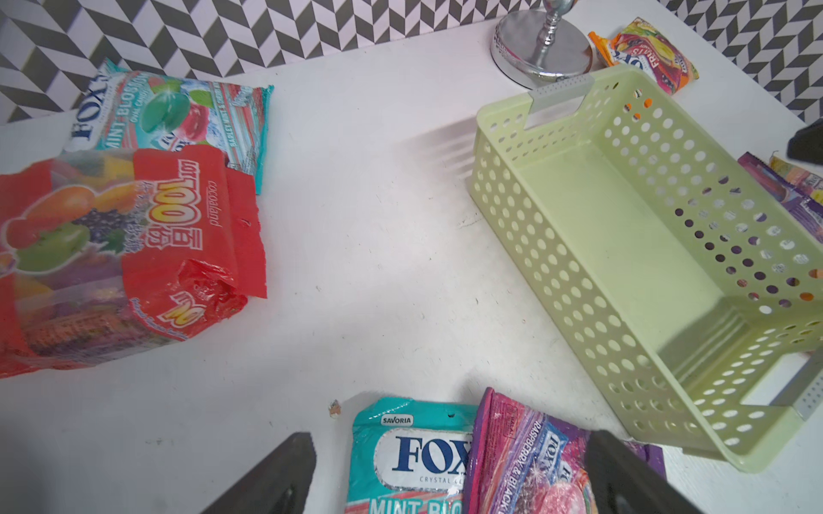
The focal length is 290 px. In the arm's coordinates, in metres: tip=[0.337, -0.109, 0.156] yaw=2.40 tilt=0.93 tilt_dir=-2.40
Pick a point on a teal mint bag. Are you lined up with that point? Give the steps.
Teal mint bag: pixel (413, 437)
Going straight down, the gripper lands at: (412, 428)
Offset right in the picture ≈ 0.000 m
Offset up in the picture ≈ -0.006 m
Picture right, in the arm's axes = (cos(yaw), sin(yaw)) = (cos(2.40), sin(2.40)) = (-0.737, 0.675)
Picture up, in the arm's axes = (-sin(yaw), cos(yaw)) = (-0.675, -0.737)
Move = offset right · picture right + offset up · picture up = 0.000 · (-0.737, 0.675) + (-0.006) · (-0.675, -0.737) = (0.004, 0.004) m
New position = tip + move = (0.337, -0.109) + (0.004, 0.004) = (0.341, -0.105) m
Length of the move = √(0.004² + 0.004²) = 0.006 m
Lined up (within 0.02 m)? 0.006 < 0.02, so yes
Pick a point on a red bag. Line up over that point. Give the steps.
Red bag: pixel (133, 255)
Going straight down, the gripper lands at: (412, 428)
Offset right in the picture ≈ -0.190 m
Offset up in the picture ≈ 0.096 m
Picture right, in the arm's axes = (cos(yaw), sin(yaw)) = (cos(2.40), sin(2.40)) = (-0.737, 0.675)
Picture up, in the arm's axes = (-sin(yaw), cos(yaw)) = (-0.675, -0.737)
Move = offset right · picture right + offset up · picture up = -0.190 · (-0.737, 0.675) + 0.096 · (-0.675, -0.737) = (0.075, -0.199) m
New position = tip + move = (0.337, -0.109) + (0.075, -0.199) = (0.412, -0.308) m
Length of the move = √(0.075² + (-0.199)²) = 0.213 m
Already lined up (within 0.02 m)? 0.213 ≥ 0.02, so no
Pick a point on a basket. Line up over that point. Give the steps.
Basket: pixel (670, 266)
Going straight down, the gripper lands at: (412, 428)
Offset right in the picture ≈ 0.272 m
Offset up in the picture ≈ 0.145 m
Picture right, in the arm's axes = (cos(yaw), sin(yaw)) = (cos(2.40), sin(2.40)) = (-0.737, 0.675)
Picture up, in the arm's axes = (-sin(yaw), cos(yaw)) = (-0.675, -0.737)
Move = offset right · picture right + offset up · picture up = 0.272 · (-0.737, 0.675) + 0.145 · (-0.675, -0.737) = (-0.298, 0.077) m
New position = tip + move = (0.337, -0.109) + (-0.298, 0.077) = (0.039, -0.032) m
Length of the move = √((-0.298)² + 0.077²) = 0.308 m
Already lined up (within 0.02 m)? 0.308 ≥ 0.02, so no
